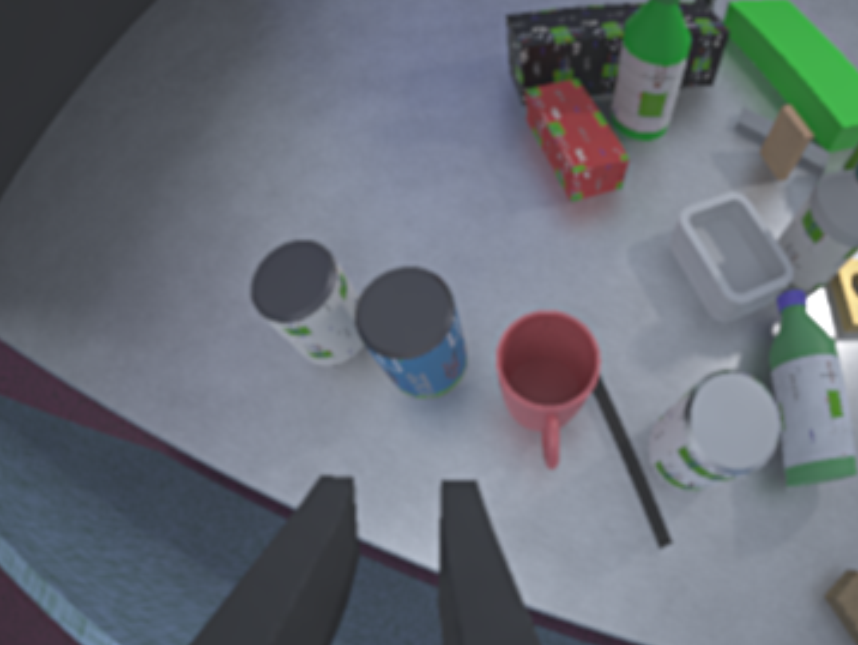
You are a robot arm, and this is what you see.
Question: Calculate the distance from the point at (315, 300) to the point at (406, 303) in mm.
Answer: 70 mm

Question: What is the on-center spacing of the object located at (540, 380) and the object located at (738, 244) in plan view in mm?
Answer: 226 mm

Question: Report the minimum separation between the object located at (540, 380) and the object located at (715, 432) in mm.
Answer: 62 mm

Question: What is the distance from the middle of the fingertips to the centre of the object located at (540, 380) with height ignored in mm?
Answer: 132 mm

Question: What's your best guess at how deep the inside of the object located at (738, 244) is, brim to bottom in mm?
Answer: 35 mm

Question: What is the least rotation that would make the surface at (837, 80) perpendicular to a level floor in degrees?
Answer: 90°

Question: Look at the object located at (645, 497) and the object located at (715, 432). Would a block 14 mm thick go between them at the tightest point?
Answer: Nope

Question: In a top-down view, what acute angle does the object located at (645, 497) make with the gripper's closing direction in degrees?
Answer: 69°

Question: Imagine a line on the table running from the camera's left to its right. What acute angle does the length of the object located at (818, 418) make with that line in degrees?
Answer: 89°

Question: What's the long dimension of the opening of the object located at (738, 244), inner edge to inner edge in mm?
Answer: 90 mm

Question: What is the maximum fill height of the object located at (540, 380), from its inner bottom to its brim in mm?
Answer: 87 mm

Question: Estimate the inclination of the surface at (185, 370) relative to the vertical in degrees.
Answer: 90°

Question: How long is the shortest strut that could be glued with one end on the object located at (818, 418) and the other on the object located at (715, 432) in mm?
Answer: 44 mm

